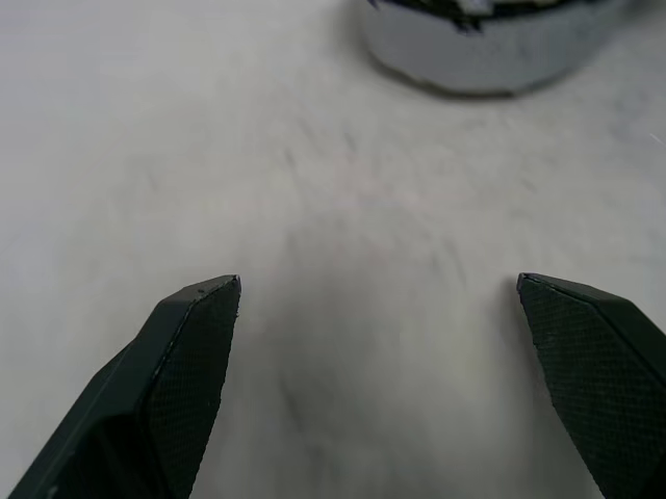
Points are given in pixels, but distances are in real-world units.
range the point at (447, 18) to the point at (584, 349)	8 cm.
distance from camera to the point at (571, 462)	6 cm.
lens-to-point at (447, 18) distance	9 cm.
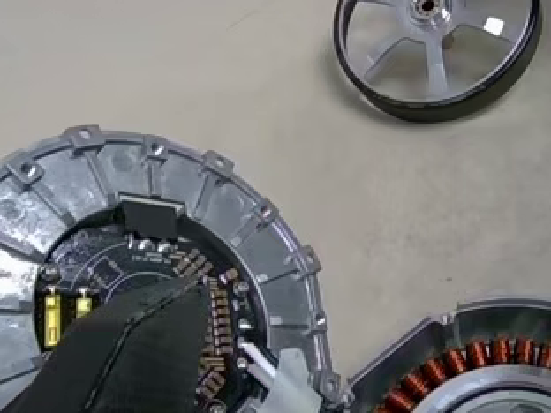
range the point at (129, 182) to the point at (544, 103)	17 cm.
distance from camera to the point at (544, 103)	25 cm.
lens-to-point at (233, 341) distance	15 cm.
